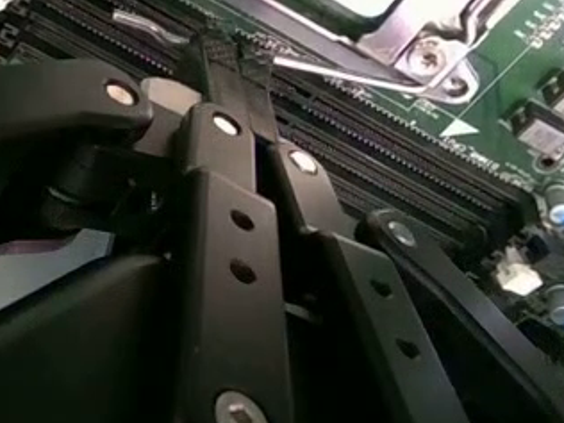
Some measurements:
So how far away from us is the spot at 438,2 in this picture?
approximately 15.2 cm
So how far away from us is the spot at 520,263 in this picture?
approximately 19.1 cm
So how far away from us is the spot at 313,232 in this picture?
approximately 10.6 cm
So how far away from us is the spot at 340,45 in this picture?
approximately 16.7 cm
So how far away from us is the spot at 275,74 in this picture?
approximately 17.2 cm
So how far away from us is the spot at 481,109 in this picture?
approximately 17.8 cm
